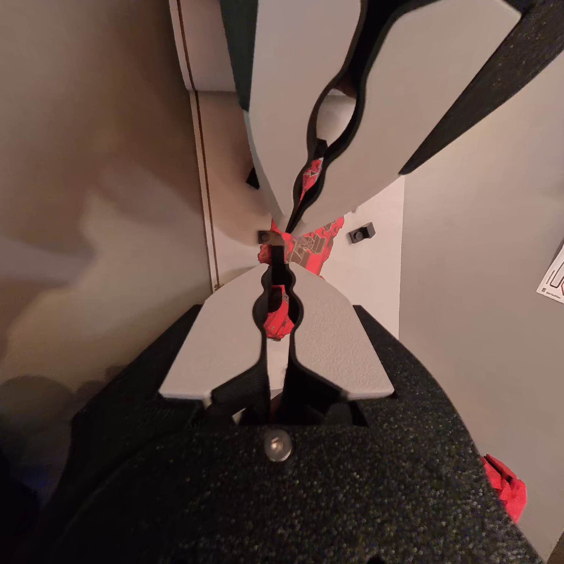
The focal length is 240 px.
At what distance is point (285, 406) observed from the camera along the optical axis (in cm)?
16.7

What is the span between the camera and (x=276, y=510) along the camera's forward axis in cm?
4.1

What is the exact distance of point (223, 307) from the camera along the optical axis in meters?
0.094

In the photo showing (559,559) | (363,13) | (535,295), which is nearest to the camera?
(363,13)

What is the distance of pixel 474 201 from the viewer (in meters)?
0.162

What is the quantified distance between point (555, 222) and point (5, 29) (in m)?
0.344

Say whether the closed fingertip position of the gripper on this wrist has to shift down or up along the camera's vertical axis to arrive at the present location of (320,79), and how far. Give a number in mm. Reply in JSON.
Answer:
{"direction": "up", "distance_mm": 51}

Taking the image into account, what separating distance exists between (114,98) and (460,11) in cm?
14.8

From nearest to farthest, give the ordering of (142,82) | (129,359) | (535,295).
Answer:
(142,82) < (129,359) < (535,295)

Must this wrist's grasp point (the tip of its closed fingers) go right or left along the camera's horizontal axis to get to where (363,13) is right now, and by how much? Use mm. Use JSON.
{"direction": "right", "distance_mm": 22}

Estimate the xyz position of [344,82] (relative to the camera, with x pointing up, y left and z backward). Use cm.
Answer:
(8.7, -2.7, -10.4)

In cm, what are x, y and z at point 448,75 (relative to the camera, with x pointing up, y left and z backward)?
(5.6, -4.5, -6.4)

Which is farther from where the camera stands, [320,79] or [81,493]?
[320,79]

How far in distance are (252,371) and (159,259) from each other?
10.3 cm

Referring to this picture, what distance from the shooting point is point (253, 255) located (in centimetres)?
14.7

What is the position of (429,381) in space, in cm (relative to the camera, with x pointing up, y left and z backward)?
(-2.8, -4.2, -6.7)

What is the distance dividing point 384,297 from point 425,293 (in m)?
0.032

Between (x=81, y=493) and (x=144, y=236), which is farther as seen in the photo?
(x=144, y=236)

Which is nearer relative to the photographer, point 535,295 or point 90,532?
point 90,532

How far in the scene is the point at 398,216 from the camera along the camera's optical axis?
0.156m

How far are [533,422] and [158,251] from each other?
1.094ft

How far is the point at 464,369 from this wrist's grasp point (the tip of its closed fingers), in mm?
171

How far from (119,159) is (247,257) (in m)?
0.086

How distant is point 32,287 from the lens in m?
0.133

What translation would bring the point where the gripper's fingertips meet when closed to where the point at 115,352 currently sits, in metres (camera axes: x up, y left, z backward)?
(-0.053, 0.102, -0.002)

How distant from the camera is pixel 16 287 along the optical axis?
13.2 centimetres

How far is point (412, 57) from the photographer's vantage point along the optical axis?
0.206ft
